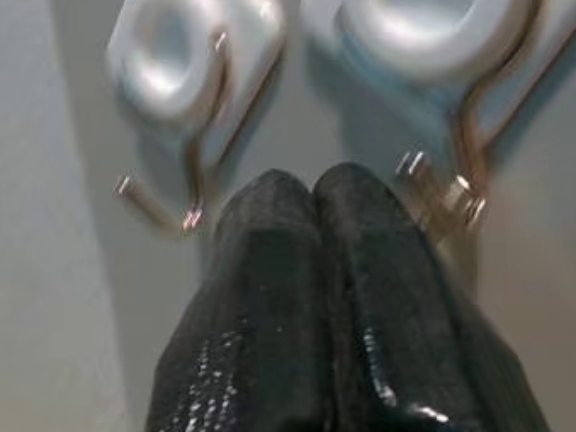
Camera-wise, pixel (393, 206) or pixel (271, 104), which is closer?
Pixel (393, 206).
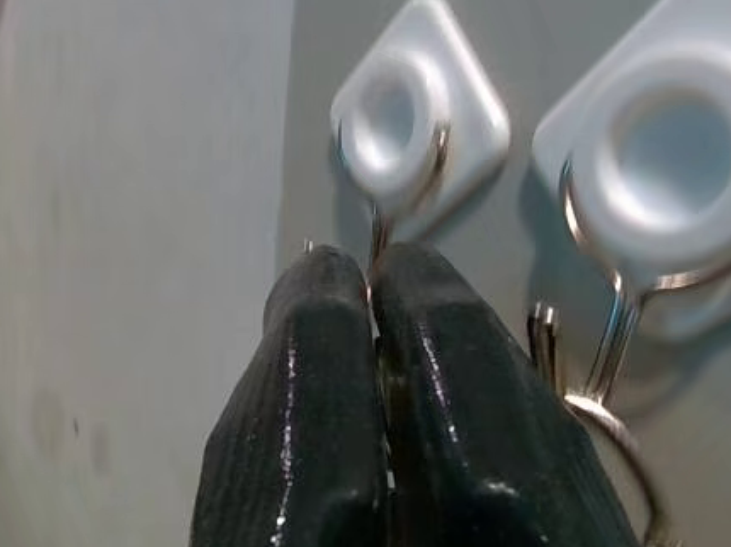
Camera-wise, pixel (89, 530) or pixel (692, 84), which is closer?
Pixel (692, 84).
